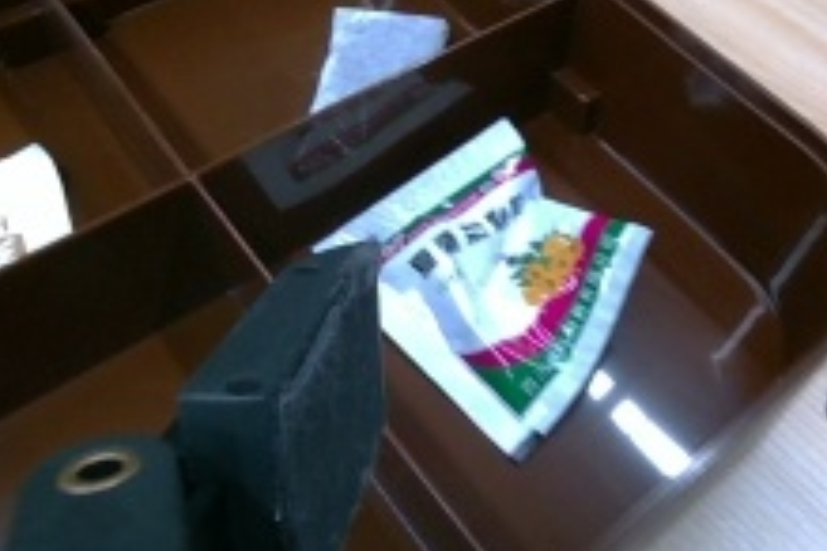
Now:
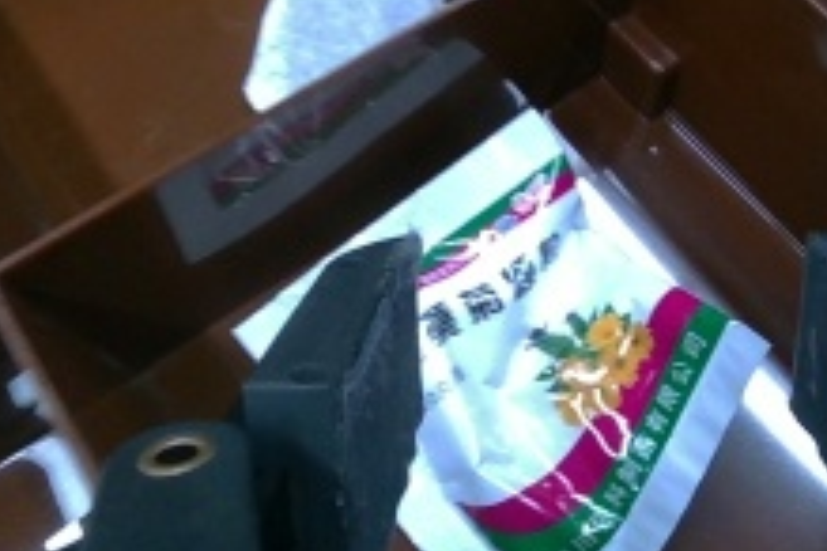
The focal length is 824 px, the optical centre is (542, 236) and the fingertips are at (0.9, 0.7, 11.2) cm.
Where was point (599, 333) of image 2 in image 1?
[550, 246]
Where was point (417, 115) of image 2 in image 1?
[431, 117]
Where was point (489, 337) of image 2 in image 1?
[479, 256]
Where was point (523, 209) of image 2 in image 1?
[499, 178]
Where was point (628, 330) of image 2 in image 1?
[568, 242]
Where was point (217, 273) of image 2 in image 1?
[297, 218]
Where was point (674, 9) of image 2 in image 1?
[596, 65]
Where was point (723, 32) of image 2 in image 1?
[629, 81]
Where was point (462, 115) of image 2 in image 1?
[458, 124]
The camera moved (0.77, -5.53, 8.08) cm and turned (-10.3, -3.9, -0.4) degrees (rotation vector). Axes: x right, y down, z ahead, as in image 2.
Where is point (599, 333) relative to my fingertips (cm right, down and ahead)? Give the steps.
Same point in image 1: (550, 246)
Lens distortion: small
Without the rotation = (550, 246) rotated by (10.3, 3.9, 0.4) degrees = (607, 97)
Disparity in y = 97 − 333 = -236 px
Pixels from centre = 97 − 236 = -139 px
Depth = (focal length × move down − pixels from centre × move ahead) ÷ disparity = (824 × (-5.53) − (-139) × 8.08) ÷ (-236) = (-4556.72 − (-1123.12)) ÷ (-236) = -3433.6 ÷ (-236) = 14.5 cm
Right of the camera = (x − centre x) × depth ÷ focal length = (599 − 542) × 14.5 ÷ 824 = 1.0 cm
Down from the camera = (y − centre y) × depth ÷ focal length = (333 − 236) × 14.5 ÷ 824 = 1.7 cm
Offset = (right, down, depth) − fingertips = (1.0, 1.7, 14.5) − (0.9, 0.7, 11.2) = (0.1, 1.0, 3.3) cm
Between the fingers? no
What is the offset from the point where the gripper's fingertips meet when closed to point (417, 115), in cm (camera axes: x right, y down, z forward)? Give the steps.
Same point in image 1: (431, 117)
Lens distortion: small
Without the rotation = (431, 117) rotated by (10.3, 3.9, 0.4) degrees = (486, -39)
Disparity in y = -39 − 115 = -154 px
Pixels from centre = -39 − 236 = -275 px
Depth = (focal length × move down − pixels from centre × move ahead) ÷ disparity = (824 × (-5.53) − (-275) × 8.08) ÷ (-154) = (-4556.72 − (-2222)) ÷ (-154) = -2334.72 ÷ (-154) = 15.2 cm
Right of the camera = (x − centre x) × depth ÷ focal length = (417 − 542) × 15.2 ÷ 824 = -2.3 cm
Down from the camera = (y − centre y) × depth ÷ focal length = (115 − 236) × 15.2 ÷ 824 = -2.2 cm
Offset = (right, down, depth) − fingertips = (-2.3, -2.2, 15.2) − (0.9, 0.7, 11.2) = (-3.2, -2.9, 4.0) cm
Between the fingers? no
